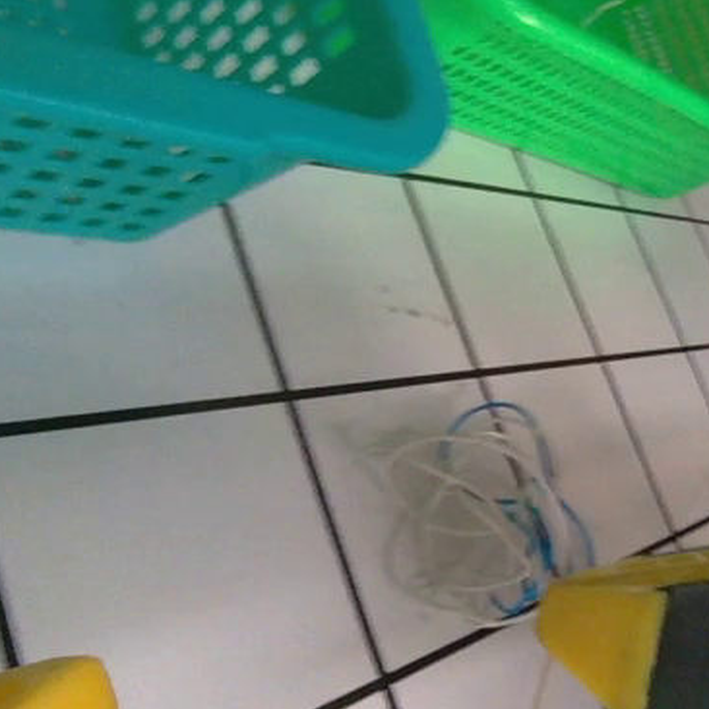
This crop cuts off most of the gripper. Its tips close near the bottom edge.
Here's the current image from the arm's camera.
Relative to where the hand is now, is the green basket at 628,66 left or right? Right!
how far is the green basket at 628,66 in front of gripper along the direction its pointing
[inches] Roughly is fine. Roughly 11 inches.
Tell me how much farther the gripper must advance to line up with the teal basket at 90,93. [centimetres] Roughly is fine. Around 7 centimetres to go.
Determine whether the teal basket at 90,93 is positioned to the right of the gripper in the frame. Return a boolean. false
